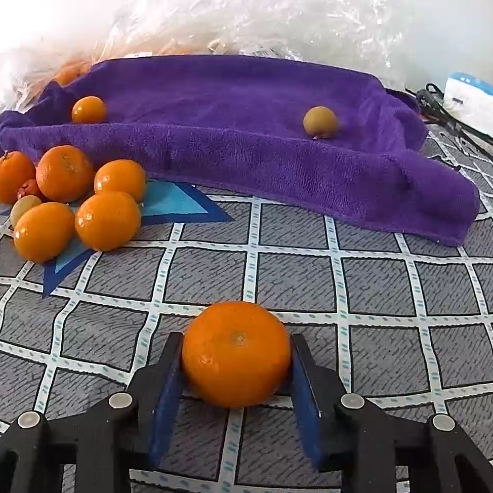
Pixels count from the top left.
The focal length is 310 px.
Cropping away the half of the image without the small orange at 89,109, which half would be kept, right or left?
Answer:
left
Is the grey checked cloth at 383,283's pixel x-coordinate greater than half the image width?
Answer:
yes
In which direction, right or left, would the small orange at 89,109 travel across the frame if it were brought toward the middle?
Answer:
right
To line the round brownish fruit at 320,121 up vertically with the mandarin at 236,353 in the picture, must the round brownish fruit at 320,121 slide to the right?
Answer:
no
Of the mandarin at 236,353 and the small orange at 89,109, is the mandarin at 236,353 the one that isn't nearer the camera?
Answer:
no
